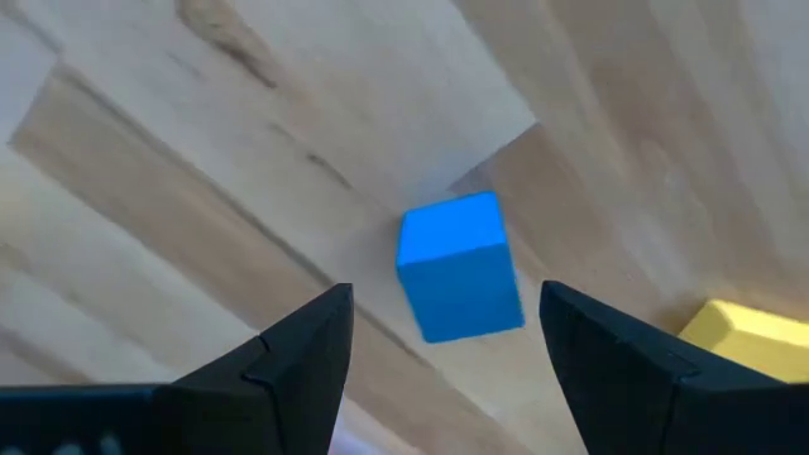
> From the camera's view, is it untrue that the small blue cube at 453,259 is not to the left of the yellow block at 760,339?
yes
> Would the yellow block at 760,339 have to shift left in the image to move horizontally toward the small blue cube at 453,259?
yes
